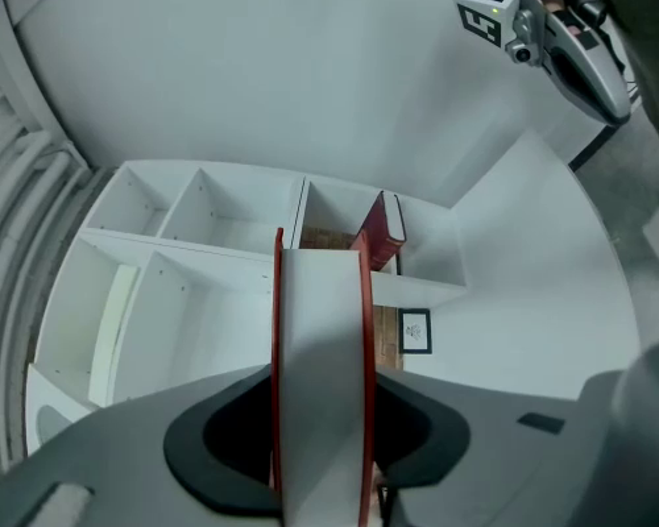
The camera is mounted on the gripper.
- Compute the norm of the vector from point 324,405 to the book at 324,369. Tell me briefly.
- Close to 1.6 cm.
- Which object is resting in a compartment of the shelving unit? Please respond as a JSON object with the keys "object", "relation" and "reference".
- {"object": "red book", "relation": "in", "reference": "compartment of the shelving unit"}
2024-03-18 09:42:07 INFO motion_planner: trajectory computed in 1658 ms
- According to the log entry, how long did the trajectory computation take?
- The trajectory computation took 1658 ms.
- the depth at the book at 324,369? Tell me briefly.
- Roughly 8.2 cm.
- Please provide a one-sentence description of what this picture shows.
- A gripper holds a thick object with red covers in front of a white shelving unit that is mostly empty apart from a red book, while another gripper-like device is visible at the upper right.
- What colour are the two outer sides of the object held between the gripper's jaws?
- The two outer sides of the held object are red.
